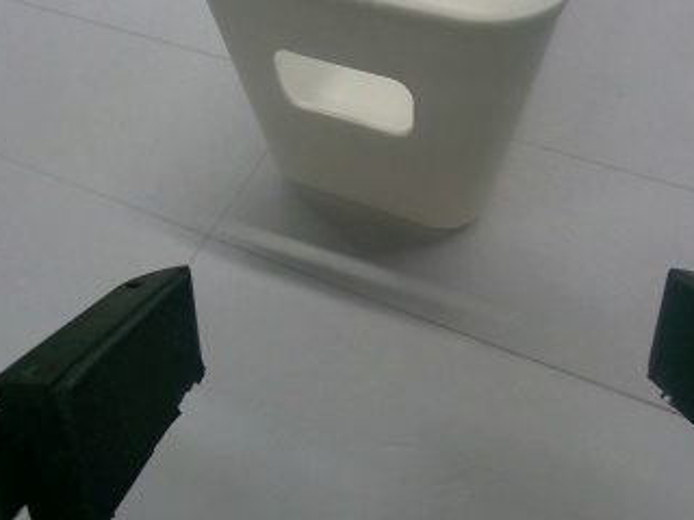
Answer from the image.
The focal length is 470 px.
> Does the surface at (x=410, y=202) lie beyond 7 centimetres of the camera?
yes
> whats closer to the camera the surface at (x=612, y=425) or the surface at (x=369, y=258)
The surface at (x=612, y=425), it seems.
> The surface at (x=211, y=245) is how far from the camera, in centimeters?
It's 18.9 centimetres away.
